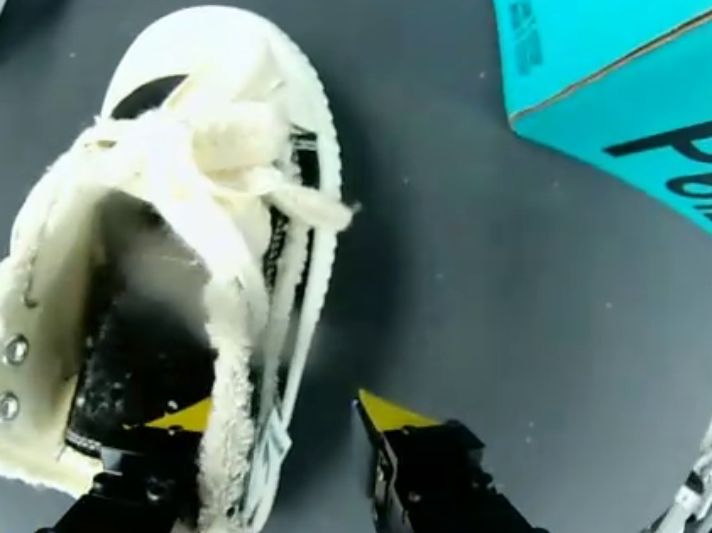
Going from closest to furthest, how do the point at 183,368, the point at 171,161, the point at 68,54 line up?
the point at 171,161 → the point at 183,368 → the point at 68,54

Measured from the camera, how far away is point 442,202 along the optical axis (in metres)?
0.163

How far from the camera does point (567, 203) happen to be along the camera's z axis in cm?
17.5

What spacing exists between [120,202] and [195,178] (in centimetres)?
2.5

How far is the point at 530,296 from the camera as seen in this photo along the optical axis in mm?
174

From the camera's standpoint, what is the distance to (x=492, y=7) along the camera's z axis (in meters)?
0.162

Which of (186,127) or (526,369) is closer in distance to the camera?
(186,127)

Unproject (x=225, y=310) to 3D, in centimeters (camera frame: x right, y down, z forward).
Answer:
(-2.5, 0.9, 6.6)

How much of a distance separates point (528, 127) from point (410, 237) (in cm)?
8.6

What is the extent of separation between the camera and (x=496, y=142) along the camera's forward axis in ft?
0.545

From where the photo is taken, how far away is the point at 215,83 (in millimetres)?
76

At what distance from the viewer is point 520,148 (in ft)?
0.552

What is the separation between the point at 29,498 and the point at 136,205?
0.265m

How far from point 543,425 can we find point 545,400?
1.8cm

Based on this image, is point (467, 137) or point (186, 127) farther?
point (467, 137)

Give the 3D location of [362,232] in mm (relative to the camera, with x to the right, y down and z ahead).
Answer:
(3, -15, 158)

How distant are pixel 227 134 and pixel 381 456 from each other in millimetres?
87

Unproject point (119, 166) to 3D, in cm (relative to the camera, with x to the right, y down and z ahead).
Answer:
(-4.9, -2.2, 6.2)

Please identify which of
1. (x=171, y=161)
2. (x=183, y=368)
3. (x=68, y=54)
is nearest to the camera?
(x=171, y=161)

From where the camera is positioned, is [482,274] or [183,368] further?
[482,274]

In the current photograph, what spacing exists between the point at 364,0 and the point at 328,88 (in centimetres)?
6.1

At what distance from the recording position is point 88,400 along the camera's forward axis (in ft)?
0.244

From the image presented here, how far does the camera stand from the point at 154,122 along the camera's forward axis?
0.207 feet
